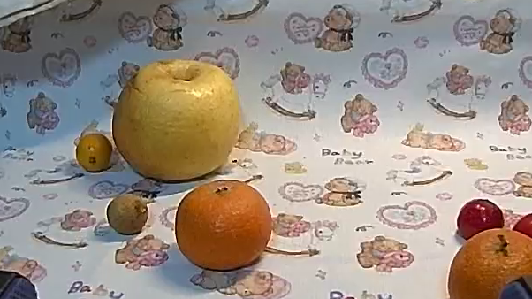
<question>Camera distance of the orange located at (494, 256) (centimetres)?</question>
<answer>around 21.4 cm</answer>
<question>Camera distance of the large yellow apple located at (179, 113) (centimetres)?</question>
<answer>around 34.3 cm</answer>
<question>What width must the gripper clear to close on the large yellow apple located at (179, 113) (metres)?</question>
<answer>around 0.085 m</answer>
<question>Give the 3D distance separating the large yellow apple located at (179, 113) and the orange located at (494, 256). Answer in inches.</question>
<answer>around 8.2 in</answer>
